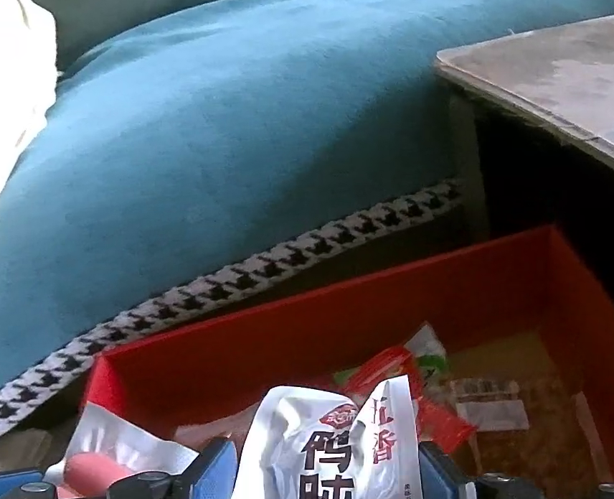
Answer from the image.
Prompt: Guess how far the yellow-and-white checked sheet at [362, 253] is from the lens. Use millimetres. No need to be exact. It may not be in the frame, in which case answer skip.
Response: skip

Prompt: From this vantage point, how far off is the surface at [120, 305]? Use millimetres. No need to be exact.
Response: 312

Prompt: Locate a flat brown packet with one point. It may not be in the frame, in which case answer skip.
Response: [536, 428]

